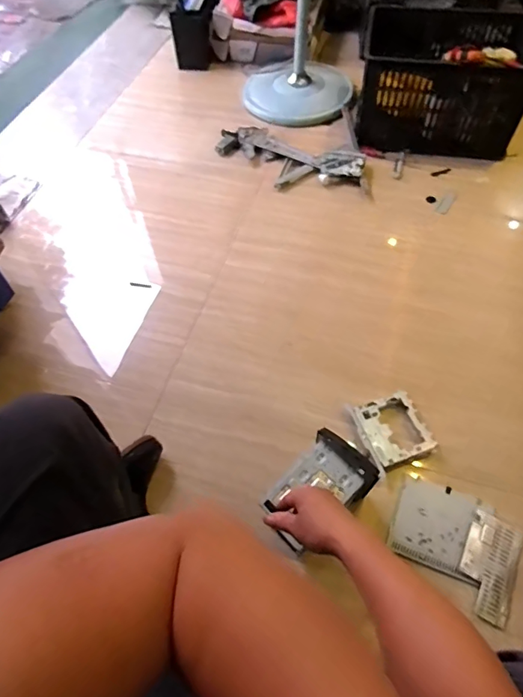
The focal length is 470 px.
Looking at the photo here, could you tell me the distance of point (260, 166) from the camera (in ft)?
5.02

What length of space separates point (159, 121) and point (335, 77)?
0.72m

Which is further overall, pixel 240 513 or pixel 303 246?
pixel 303 246

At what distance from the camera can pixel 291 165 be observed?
59.68 inches

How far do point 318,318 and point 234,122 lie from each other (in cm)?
111.4

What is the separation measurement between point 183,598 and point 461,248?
1.32 meters

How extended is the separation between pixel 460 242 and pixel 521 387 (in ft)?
1.63

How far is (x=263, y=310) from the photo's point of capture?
1.24 m

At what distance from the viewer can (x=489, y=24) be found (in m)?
1.51

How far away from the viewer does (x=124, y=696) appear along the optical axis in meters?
0.22

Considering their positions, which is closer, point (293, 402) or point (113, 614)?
point (113, 614)

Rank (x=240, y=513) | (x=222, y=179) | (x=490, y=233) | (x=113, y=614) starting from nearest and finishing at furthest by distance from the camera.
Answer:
(x=113, y=614)
(x=240, y=513)
(x=490, y=233)
(x=222, y=179)

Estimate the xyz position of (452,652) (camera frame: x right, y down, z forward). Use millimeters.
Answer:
(159, 253, 387)

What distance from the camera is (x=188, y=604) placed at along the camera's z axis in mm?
239

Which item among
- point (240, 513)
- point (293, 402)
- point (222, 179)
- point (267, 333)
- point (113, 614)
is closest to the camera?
point (113, 614)

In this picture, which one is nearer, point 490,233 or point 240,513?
point 240,513

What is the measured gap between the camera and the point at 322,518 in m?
0.57

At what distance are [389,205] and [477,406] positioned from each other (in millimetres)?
699

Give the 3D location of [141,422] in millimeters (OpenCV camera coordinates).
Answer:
(-269, 165, 1046)

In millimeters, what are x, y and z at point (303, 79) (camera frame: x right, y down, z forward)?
(158, -1006, 1737)

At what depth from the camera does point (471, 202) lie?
4.588 ft

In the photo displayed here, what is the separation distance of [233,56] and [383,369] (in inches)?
61.56

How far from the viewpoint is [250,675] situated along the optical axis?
211 mm
